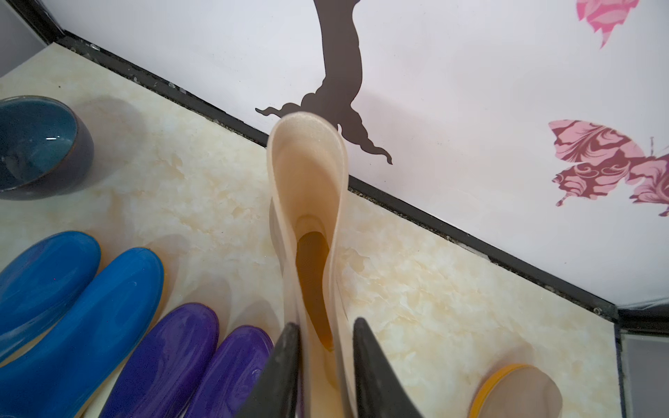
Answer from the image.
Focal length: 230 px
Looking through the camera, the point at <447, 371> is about 32.9 centimeters away.
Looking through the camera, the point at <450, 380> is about 32.5 centimeters away.
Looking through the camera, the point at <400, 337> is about 33.7 centimeters away.
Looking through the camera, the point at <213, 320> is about 28.5 centimeters away.
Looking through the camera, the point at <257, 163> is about 40.7 centimeters away.
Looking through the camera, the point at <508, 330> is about 36.1 centimeters away.
